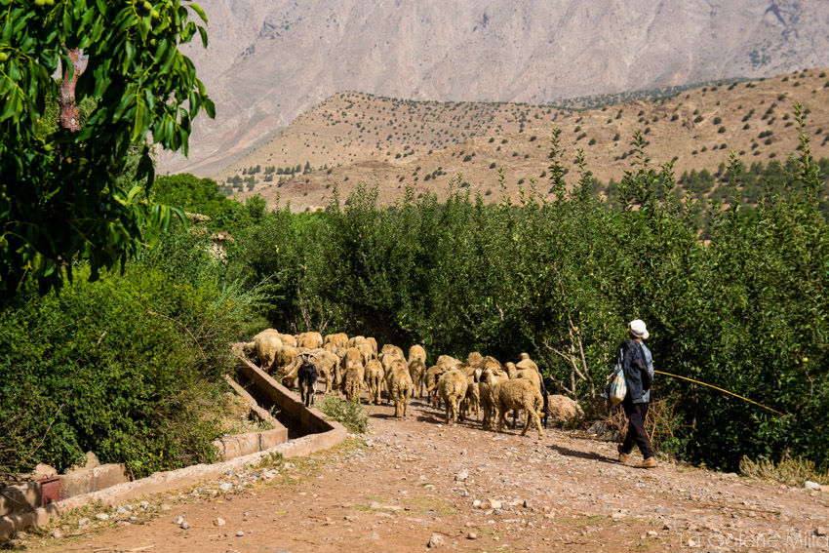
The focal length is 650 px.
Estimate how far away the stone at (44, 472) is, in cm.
711.7
